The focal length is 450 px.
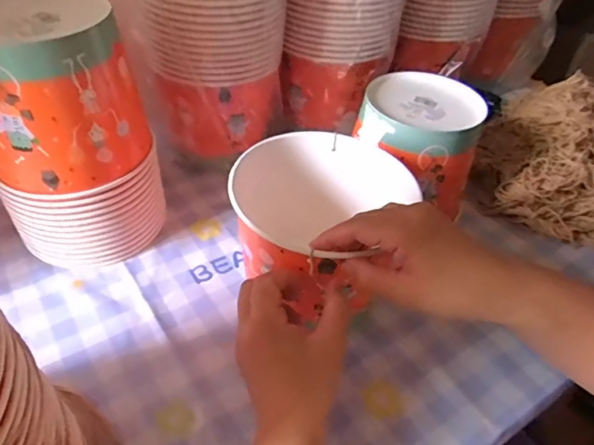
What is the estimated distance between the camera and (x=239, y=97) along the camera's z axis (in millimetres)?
548

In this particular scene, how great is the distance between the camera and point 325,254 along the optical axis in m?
0.336

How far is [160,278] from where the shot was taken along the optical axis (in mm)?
469

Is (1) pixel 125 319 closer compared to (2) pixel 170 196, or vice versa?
(1) pixel 125 319

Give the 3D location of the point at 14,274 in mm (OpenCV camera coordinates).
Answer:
(-297, 54, 455)

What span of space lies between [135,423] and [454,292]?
271mm

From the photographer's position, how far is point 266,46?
51.1 cm

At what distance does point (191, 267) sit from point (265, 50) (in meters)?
0.252

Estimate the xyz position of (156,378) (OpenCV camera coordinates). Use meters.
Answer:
(-0.125, 0.139, 0.388)

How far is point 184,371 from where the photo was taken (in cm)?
39.6

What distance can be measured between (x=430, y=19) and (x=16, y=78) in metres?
0.518

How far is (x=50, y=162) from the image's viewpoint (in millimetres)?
390

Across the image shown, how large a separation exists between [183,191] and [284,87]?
201 millimetres

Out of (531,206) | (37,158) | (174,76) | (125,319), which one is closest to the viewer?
(37,158)

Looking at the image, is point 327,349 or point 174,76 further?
point 174,76

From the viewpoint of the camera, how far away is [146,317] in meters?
0.434

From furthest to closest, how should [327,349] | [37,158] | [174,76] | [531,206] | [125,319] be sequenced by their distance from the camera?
[531,206] → [174,76] → [125,319] → [37,158] → [327,349]

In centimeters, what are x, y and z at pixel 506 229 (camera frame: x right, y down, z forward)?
(25.6, 1.1, 57.7)

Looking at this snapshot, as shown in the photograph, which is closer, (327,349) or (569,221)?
(327,349)

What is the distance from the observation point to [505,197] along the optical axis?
586 mm

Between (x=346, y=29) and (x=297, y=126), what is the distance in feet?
0.490

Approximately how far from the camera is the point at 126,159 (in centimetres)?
43.6

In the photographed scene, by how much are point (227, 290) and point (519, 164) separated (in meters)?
0.416
